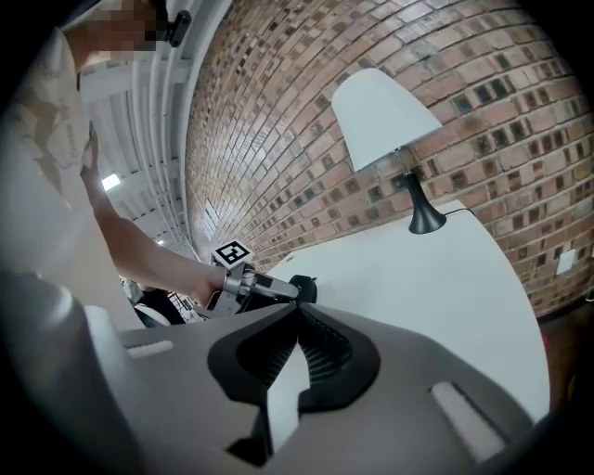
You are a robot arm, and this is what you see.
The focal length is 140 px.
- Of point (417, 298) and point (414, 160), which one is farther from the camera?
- point (414, 160)
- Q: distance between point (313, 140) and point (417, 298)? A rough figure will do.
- approximately 541 mm
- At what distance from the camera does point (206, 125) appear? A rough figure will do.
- approximately 808 mm
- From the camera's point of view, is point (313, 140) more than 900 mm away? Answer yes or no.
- no
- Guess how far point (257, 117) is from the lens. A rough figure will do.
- approximately 534 mm
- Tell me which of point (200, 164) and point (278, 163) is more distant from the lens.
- point (200, 164)
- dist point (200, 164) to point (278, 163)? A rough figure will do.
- approximately 1111 mm
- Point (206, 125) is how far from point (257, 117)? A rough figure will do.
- approximately 661 mm
